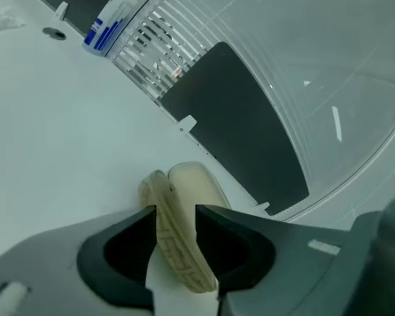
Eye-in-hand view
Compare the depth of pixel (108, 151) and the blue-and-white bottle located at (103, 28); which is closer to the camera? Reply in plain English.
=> Pretty sure it's pixel (108, 151).
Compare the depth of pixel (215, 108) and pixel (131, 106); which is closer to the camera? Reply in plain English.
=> Pretty sure it's pixel (131, 106).
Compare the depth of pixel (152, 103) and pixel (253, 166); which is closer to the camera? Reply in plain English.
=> Pretty sure it's pixel (152, 103).
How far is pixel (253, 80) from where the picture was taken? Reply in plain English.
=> I'd estimate 12.4 in.
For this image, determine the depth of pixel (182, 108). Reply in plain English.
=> Estimated at 14.3 in.
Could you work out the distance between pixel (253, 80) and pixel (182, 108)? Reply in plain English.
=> I get 8.2 in.
